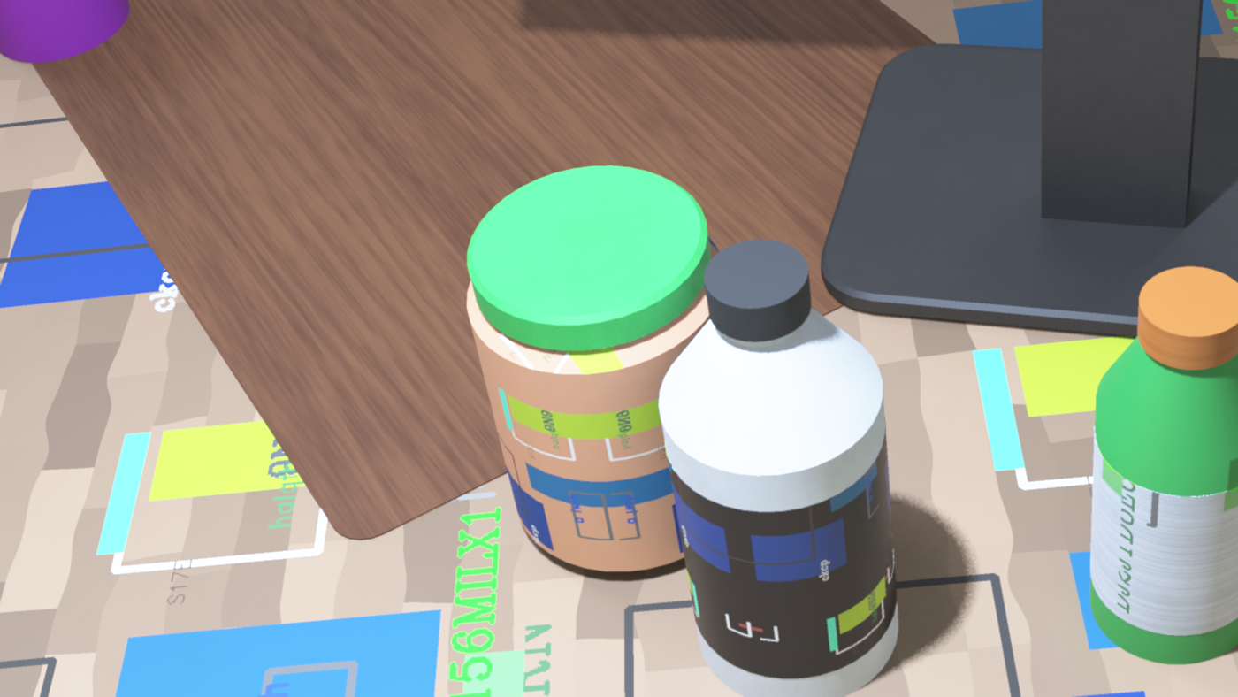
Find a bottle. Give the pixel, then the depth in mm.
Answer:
(1170, 475), 611 mm

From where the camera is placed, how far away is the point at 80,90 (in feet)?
3.272

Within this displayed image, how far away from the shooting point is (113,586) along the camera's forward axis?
0.757 metres

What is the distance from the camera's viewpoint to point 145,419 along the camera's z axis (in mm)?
821

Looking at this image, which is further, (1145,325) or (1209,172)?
(1209,172)

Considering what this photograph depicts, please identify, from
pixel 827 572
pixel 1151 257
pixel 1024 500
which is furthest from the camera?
pixel 1151 257

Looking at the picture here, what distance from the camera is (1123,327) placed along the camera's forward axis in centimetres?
77.5

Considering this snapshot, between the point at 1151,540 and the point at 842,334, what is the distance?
0.115 m

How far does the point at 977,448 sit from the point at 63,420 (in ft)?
1.179

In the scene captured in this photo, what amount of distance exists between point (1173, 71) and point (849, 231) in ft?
0.469

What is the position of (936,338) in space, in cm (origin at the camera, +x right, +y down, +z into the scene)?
(12.1, -0.4, 79.4)

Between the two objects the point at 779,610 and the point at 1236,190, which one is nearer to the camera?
the point at 779,610

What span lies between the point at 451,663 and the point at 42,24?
45.4cm

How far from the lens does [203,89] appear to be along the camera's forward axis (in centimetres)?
98.4

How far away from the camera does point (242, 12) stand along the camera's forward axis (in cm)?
102.9

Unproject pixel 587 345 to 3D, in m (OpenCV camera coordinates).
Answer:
(-0.010, -0.001, 0.652)

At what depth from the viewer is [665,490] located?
0.697m

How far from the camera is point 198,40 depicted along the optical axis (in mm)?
1016
